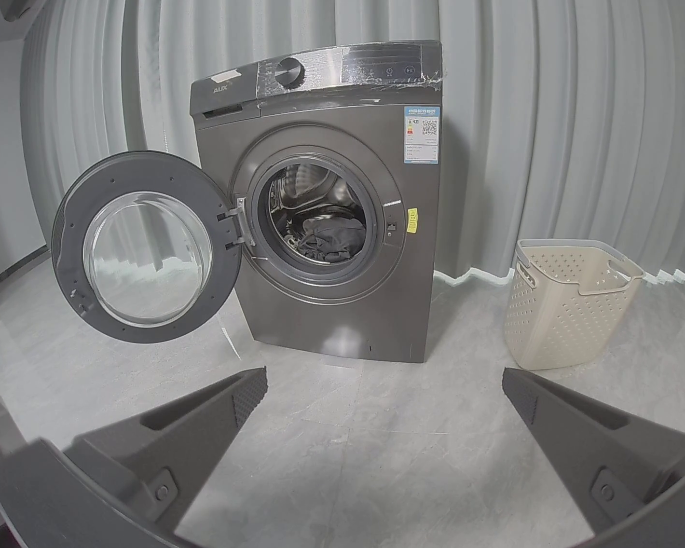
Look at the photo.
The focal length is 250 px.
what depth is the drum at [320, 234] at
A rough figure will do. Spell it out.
twenty-nine inches

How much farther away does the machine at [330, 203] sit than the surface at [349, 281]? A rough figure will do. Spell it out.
five inches

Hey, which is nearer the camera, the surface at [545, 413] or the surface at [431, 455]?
the surface at [545, 413]

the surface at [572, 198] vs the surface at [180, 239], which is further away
the surface at [572, 198]

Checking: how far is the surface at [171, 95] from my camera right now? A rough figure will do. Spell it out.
thirty-seven inches

